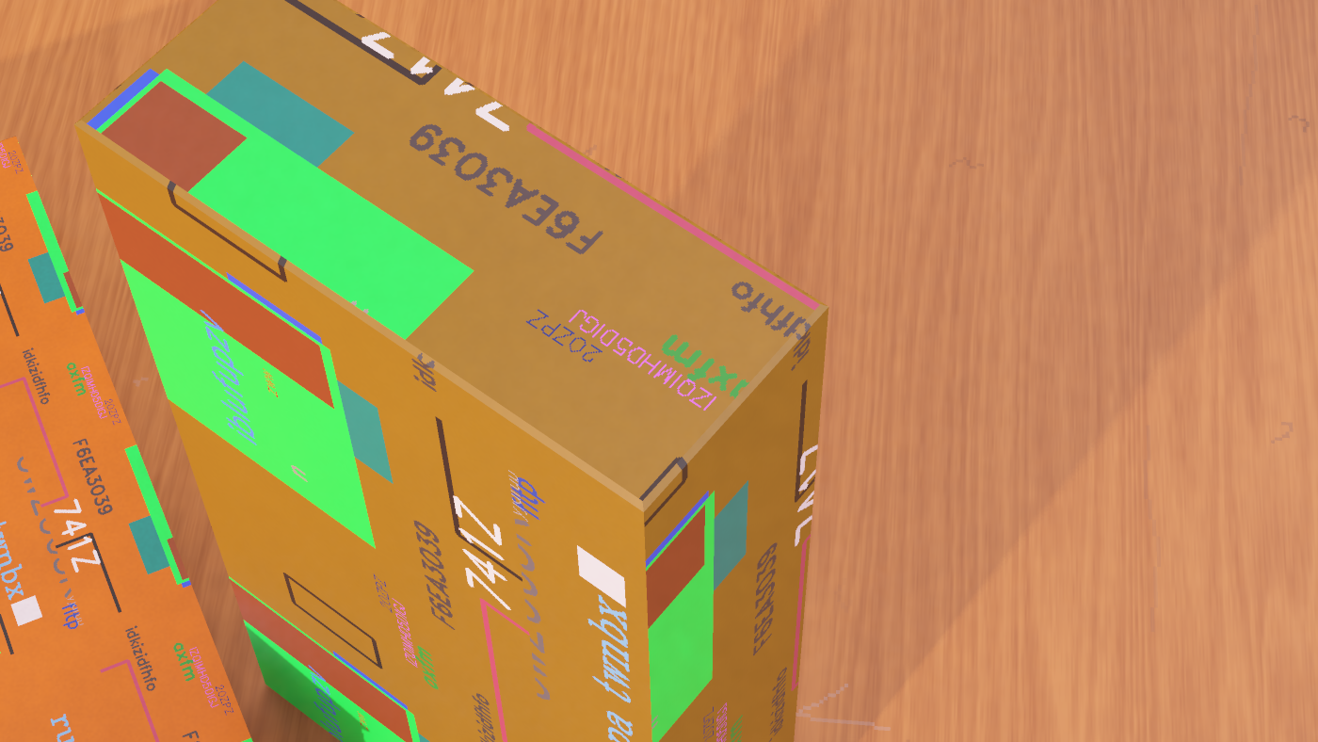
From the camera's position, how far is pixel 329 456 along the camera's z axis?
35.7 cm

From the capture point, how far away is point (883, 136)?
1.800 ft

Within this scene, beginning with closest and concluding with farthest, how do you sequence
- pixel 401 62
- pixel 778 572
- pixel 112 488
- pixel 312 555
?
pixel 401 62
pixel 778 572
pixel 312 555
pixel 112 488

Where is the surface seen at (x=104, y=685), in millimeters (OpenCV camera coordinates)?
(-101, 57, 445)

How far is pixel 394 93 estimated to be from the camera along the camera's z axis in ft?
1.085

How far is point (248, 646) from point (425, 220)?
7.30 inches

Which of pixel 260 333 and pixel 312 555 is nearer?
pixel 260 333

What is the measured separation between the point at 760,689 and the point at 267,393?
93mm

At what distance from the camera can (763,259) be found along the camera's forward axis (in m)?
0.531

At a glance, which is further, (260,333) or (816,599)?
(816,599)

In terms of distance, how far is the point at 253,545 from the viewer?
0.415 metres

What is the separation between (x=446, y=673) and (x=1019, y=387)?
0.167 meters

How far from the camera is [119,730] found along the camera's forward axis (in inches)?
17.33

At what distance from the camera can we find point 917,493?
49.8cm

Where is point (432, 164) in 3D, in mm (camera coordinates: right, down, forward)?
(-30, -27, 324)

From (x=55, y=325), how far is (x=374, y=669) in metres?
0.116

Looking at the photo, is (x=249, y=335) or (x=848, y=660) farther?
(x=848, y=660)

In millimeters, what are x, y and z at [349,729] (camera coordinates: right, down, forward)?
(-58, 67, 458)

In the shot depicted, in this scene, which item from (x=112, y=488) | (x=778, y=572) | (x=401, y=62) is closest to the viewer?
(x=401, y=62)

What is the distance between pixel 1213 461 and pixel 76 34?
0.905ft

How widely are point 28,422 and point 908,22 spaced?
0.222 m

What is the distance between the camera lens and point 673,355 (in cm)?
30.7

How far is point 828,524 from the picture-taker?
495 mm
